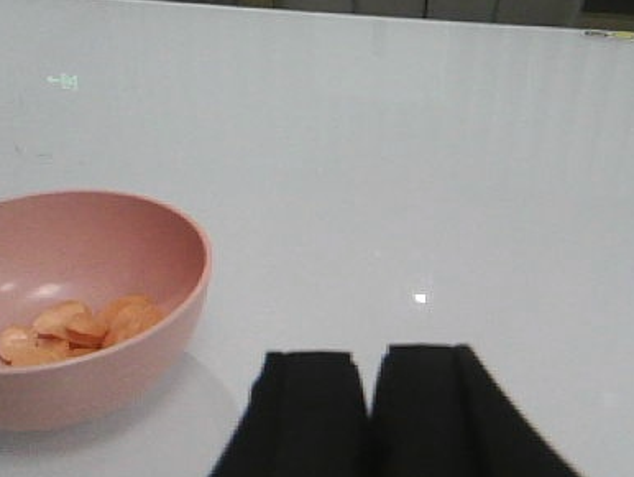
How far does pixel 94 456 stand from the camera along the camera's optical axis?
0.334 metres

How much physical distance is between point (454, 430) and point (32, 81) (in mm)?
655

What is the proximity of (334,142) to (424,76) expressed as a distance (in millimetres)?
171

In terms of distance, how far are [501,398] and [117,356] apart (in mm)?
217

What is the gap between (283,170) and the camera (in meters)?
0.557

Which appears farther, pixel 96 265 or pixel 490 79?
pixel 490 79

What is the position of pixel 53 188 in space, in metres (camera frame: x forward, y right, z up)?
(0.528, -0.169, 0.033)

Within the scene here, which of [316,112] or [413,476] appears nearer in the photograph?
[413,476]

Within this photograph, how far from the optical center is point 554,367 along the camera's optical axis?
0.387 metres

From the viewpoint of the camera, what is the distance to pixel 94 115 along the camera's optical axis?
0.628m

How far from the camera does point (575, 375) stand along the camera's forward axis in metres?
0.383

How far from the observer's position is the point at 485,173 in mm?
561

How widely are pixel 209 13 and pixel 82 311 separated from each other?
56.5 cm

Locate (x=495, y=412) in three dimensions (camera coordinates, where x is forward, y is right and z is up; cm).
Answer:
(10.1, 2.2, -2.1)

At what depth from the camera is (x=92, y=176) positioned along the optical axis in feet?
1.780

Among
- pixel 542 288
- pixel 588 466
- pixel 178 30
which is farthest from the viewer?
pixel 178 30

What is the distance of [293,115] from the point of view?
25.18 inches

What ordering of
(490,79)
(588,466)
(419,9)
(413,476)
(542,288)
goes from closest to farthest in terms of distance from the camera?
(413,476) → (588,466) → (542,288) → (490,79) → (419,9)

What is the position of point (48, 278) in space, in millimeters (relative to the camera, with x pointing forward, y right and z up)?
(397, -128, -19)

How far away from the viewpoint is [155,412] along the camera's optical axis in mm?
355

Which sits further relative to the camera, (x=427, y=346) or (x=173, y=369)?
(x=173, y=369)

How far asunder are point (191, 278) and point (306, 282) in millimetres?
86

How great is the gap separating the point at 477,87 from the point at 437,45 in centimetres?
12.2
